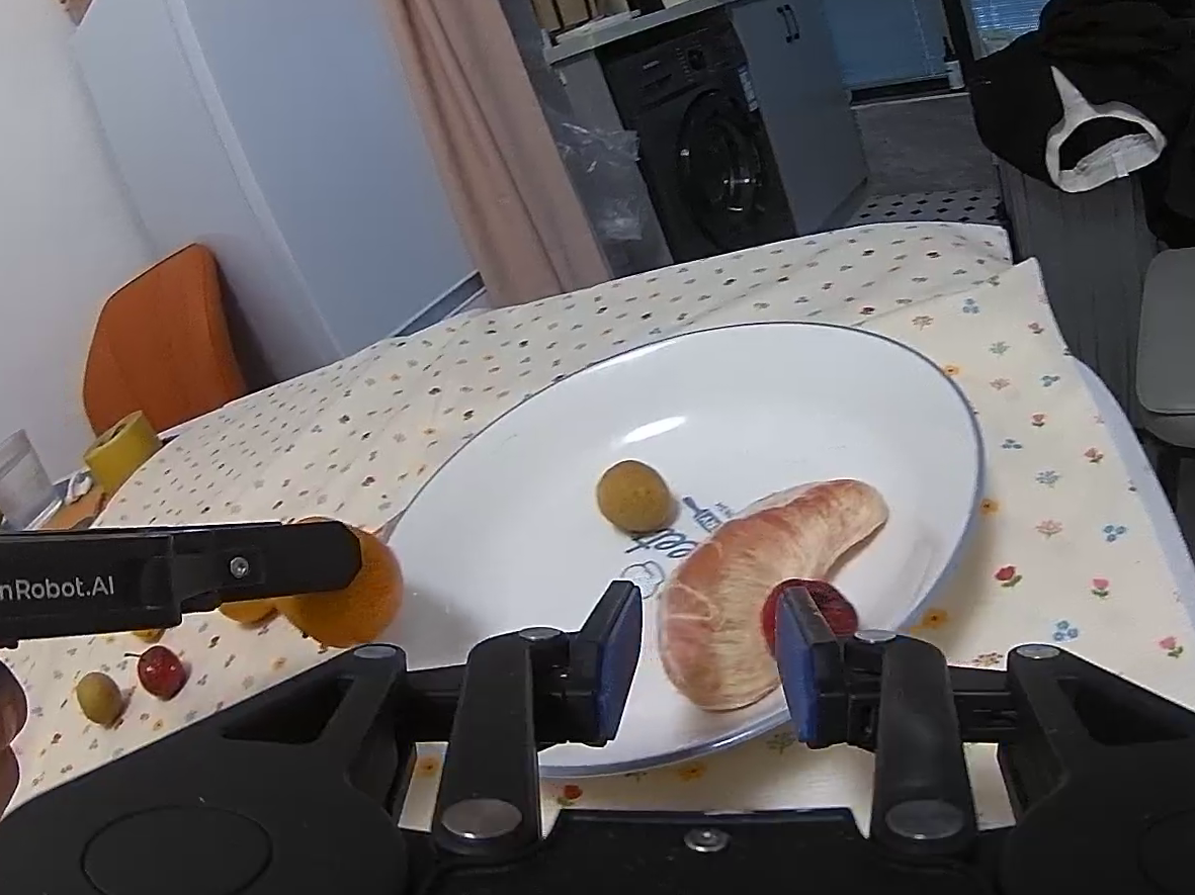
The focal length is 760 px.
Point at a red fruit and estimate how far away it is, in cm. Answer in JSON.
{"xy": [164, 673], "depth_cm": 27.6}
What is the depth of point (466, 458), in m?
0.299
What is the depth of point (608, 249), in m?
1.587
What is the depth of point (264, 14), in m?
0.893
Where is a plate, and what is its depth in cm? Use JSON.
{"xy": [743, 413], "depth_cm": 30.0}
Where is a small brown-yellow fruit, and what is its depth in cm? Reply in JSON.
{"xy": [635, 500], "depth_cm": 26.5}
